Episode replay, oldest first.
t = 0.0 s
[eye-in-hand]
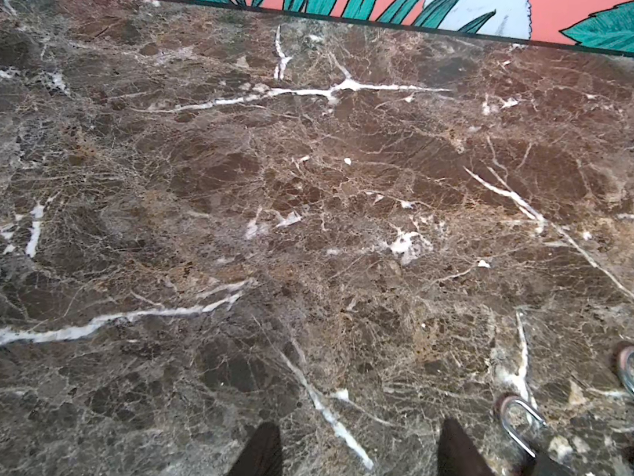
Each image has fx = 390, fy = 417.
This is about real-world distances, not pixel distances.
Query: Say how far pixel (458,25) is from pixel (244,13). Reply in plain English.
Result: About 247 mm, straight-line.
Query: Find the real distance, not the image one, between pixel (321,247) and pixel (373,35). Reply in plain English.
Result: It's about 240 mm.
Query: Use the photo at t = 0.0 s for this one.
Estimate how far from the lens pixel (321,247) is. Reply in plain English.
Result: I'd estimate 298 mm.
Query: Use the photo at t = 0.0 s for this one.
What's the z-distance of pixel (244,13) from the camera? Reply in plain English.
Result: 403 mm or so.
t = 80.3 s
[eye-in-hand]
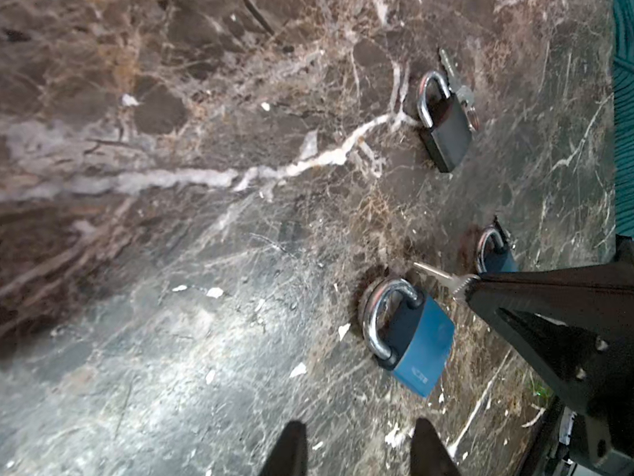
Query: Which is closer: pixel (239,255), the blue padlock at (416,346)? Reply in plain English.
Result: Pixel (239,255) is nearer.
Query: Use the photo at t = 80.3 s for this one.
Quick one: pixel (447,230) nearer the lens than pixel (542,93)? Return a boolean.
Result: true
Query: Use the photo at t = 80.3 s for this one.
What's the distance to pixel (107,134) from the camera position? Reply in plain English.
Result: 118 mm.
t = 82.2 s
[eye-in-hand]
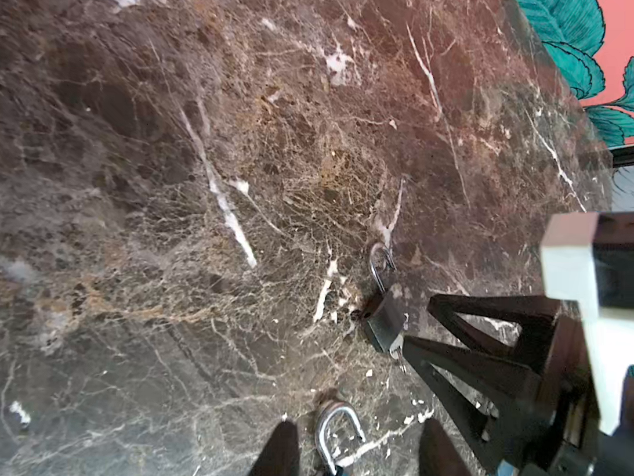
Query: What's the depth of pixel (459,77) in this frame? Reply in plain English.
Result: Roughly 365 mm from the viewpoint.
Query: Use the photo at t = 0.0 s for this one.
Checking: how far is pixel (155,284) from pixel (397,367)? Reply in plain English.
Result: Just about 173 mm.
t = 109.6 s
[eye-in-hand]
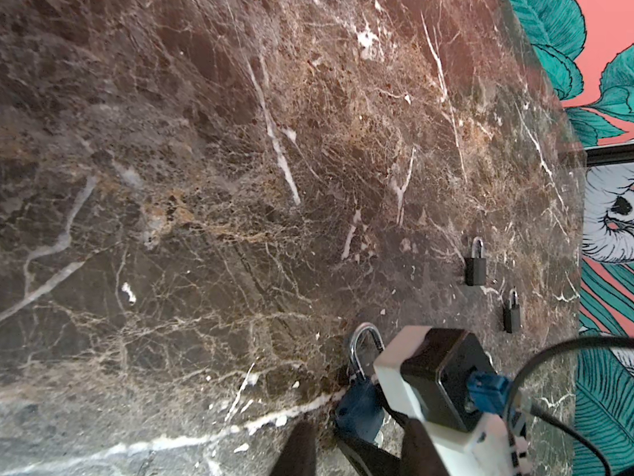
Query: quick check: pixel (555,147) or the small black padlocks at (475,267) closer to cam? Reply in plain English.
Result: Pretty sure it's the small black padlocks at (475,267).
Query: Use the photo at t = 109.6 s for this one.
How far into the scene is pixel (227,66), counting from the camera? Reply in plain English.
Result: It's roughly 221 mm from the lens.
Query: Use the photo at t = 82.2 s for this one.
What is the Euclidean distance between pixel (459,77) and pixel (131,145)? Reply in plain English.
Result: 307 mm or so.
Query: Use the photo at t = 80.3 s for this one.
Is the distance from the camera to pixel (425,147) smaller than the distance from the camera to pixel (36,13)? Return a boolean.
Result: false
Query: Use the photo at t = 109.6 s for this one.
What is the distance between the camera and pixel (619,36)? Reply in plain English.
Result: I'd say 554 mm.
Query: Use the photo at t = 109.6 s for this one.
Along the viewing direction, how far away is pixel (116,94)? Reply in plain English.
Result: Depth: 185 mm.
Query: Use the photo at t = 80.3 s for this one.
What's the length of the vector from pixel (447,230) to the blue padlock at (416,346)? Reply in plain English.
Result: They're about 73 mm apart.
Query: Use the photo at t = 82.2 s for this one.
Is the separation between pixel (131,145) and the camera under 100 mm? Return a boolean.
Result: false
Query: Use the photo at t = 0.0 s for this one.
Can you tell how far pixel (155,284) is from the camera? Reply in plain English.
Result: Estimated at 283 mm.
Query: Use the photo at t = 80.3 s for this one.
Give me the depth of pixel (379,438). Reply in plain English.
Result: It's roughly 219 mm from the lens.
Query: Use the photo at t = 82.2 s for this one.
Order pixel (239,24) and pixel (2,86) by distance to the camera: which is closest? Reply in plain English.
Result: Pixel (2,86), it seems.
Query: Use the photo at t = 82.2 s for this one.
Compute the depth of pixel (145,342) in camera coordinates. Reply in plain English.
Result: It's about 189 mm away.
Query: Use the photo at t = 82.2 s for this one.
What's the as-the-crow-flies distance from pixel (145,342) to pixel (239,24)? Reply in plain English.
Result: Best guess: 163 mm.
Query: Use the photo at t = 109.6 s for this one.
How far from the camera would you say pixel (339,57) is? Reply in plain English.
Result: Somewhere near 280 mm.
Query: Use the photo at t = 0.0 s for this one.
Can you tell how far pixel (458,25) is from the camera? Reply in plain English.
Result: I'd estimate 441 mm.
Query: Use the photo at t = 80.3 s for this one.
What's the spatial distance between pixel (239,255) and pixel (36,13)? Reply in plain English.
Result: Best guess: 86 mm.
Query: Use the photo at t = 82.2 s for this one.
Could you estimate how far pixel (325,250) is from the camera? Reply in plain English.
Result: Around 256 mm.
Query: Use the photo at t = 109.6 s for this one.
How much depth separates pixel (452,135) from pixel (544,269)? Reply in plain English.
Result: That's about 202 mm.
